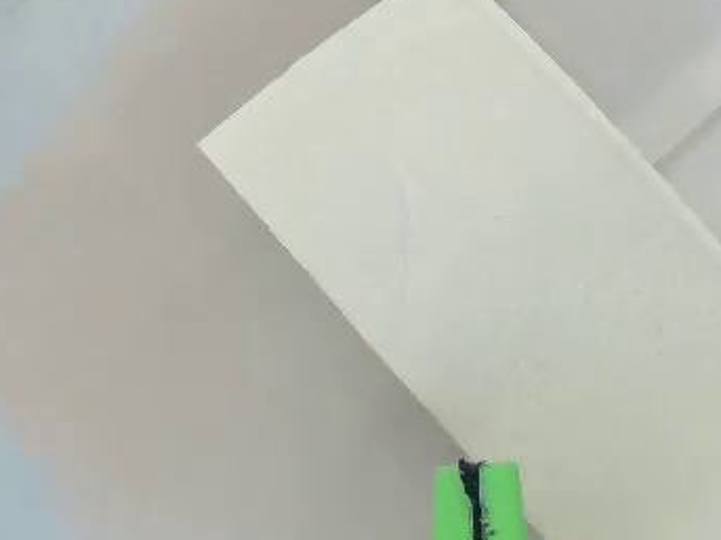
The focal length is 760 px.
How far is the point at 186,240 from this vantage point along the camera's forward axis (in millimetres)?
481

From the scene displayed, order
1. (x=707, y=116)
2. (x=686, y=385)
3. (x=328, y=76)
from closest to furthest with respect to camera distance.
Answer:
1. (x=686, y=385)
2. (x=328, y=76)
3. (x=707, y=116)

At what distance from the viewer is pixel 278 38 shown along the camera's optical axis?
0.45m

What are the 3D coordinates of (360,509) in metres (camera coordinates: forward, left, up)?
(0.456, 0.001, -0.148)

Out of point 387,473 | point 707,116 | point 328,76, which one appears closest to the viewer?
point 328,76

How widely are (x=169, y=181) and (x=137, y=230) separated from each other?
0.04 meters

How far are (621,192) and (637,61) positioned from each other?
0.428 feet

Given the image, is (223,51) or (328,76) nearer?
(328,76)

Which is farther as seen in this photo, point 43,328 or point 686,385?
point 43,328

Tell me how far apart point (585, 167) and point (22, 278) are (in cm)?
43.0

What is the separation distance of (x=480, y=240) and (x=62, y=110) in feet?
1.18

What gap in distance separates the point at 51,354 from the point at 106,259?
0.09 meters

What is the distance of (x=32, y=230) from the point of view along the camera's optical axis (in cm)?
53.0

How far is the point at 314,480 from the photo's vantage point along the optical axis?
0.47 metres

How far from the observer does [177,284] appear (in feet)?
1.60

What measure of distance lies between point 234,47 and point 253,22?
0.065 feet

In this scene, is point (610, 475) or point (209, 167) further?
point (209, 167)

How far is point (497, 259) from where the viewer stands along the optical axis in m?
0.28

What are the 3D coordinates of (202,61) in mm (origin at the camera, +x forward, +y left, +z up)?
(466, 101, 132)

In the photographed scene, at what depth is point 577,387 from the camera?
0.898ft

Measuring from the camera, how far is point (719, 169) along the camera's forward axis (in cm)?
36.4

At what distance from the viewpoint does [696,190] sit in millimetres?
369

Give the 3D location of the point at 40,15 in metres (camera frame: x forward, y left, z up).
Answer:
(0.515, 0.241, 0.190)
